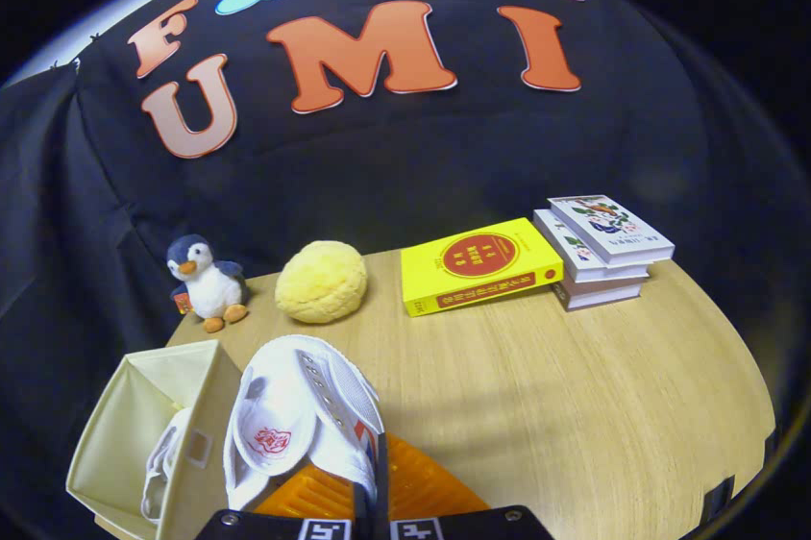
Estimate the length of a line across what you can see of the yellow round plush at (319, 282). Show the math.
Real span ≈ 14.9 cm
Edge pixels: (277, 282), (366, 282)
Span in the image = 366 - 277 = 89 px
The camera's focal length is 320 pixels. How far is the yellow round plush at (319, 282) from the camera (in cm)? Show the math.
Distance = focal length · real span / span in the image = 320 · 14.9 / 89 = 53.6 cm
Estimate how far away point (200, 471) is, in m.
0.21
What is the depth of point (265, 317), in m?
0.60
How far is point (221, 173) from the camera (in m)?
0.67
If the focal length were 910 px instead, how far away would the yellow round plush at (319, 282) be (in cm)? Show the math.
Distance = focal length · real span / span in the image = 910 · 14.9 / 89 = 152.3 cm
